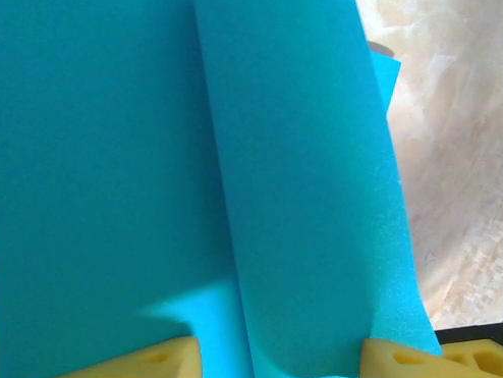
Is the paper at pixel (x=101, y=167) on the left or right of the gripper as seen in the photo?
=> Left.
